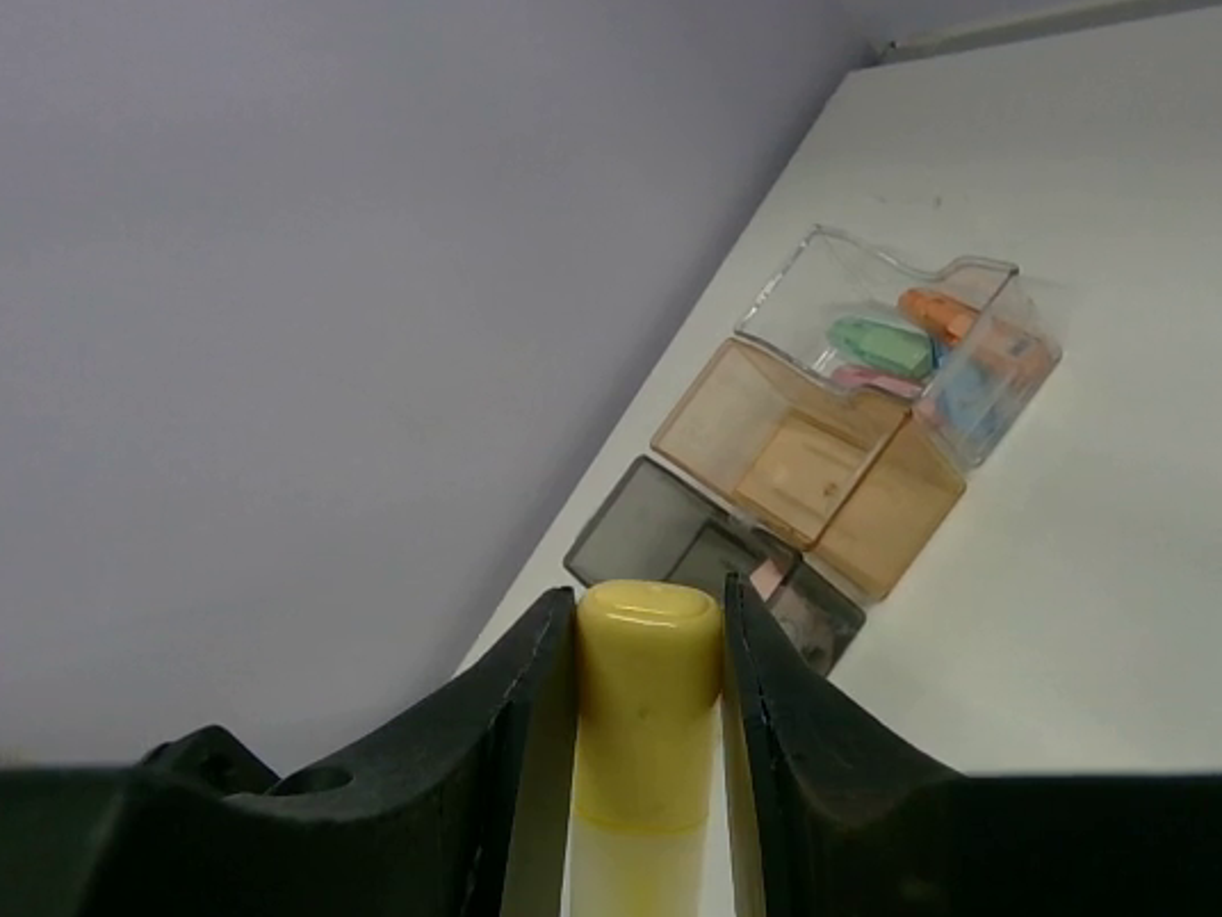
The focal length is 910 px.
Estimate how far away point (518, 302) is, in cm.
65.3
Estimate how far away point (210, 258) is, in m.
0.545
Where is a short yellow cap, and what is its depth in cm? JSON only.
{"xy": [646, 635], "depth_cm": 13.2}
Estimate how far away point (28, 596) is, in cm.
54.1
